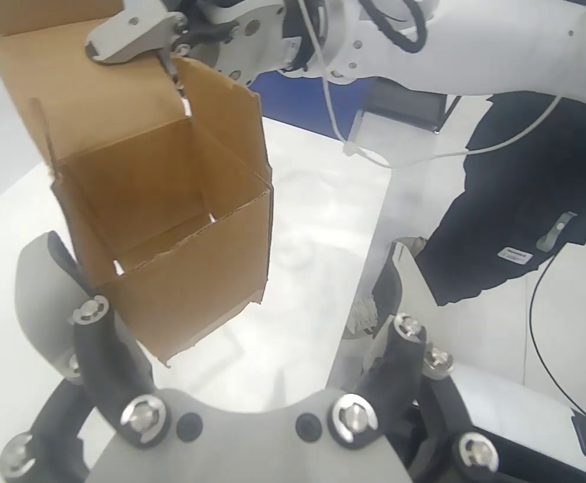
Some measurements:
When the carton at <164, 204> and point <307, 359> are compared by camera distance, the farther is point <307, 359>.
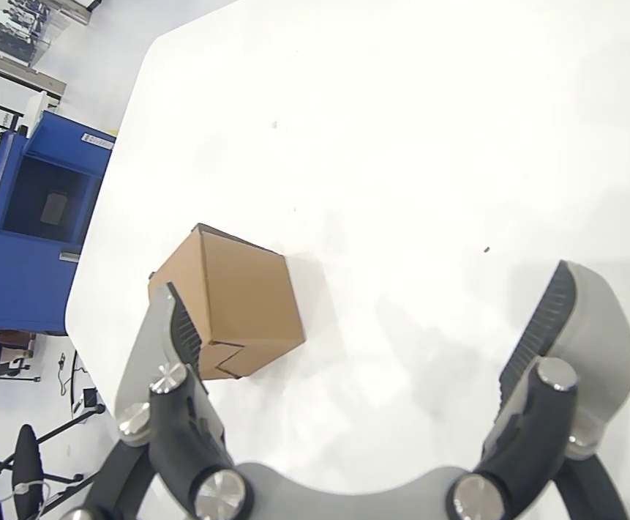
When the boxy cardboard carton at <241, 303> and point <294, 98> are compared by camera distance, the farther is point <294, 98>.
